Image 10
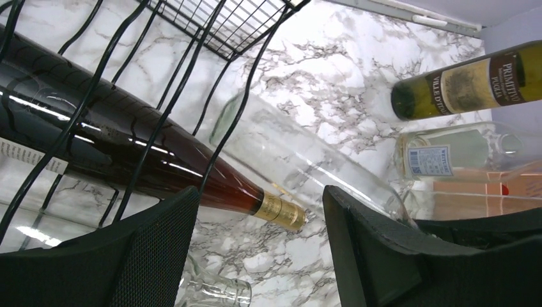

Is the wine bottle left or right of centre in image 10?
Right
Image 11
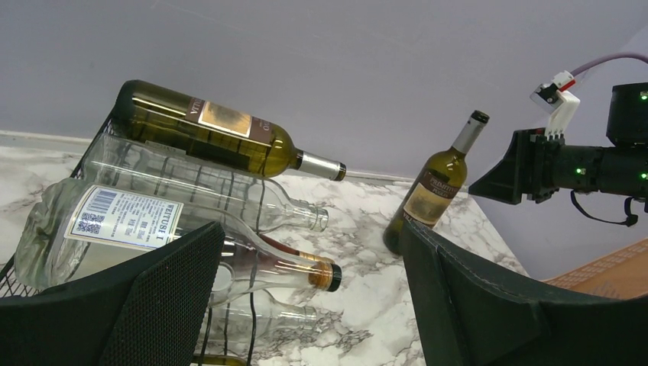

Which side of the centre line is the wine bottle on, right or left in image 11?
Left
